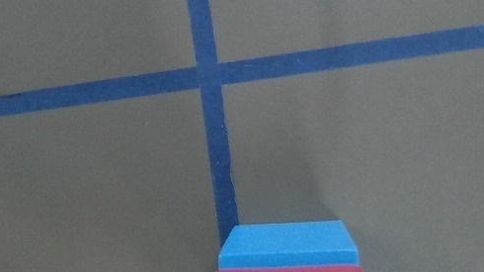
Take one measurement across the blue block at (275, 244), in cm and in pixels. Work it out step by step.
Real span ≈ 5.0 cm
Edges: (222, 247), (354, 242)
Span in pixels = √((354 − 222)² + (247 − 242)²) = 132 px
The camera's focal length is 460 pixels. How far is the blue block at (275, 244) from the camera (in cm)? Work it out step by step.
Distance = focal length × real span ÷ span in pixels = 460 × 5.0 ÷ 132 = 17.4 cm
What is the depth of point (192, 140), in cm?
21.5
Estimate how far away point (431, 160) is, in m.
0.208
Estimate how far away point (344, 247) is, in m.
0.166
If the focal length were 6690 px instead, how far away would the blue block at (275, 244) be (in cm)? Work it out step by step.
Distance = focal length × real span ÷ span in pixels = 6690 × 5.0 ÷ 132 = 253.4 cm
